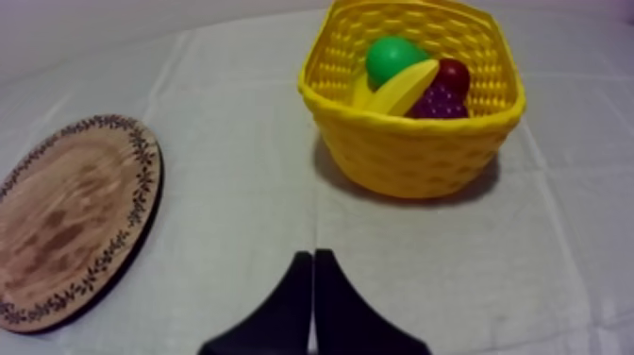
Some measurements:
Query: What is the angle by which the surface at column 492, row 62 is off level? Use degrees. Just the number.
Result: 79
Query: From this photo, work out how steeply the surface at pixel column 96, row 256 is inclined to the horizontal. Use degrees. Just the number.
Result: 8
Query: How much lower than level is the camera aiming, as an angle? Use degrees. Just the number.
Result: 50
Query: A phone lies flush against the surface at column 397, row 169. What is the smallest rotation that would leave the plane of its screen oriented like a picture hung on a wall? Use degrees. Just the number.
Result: 8
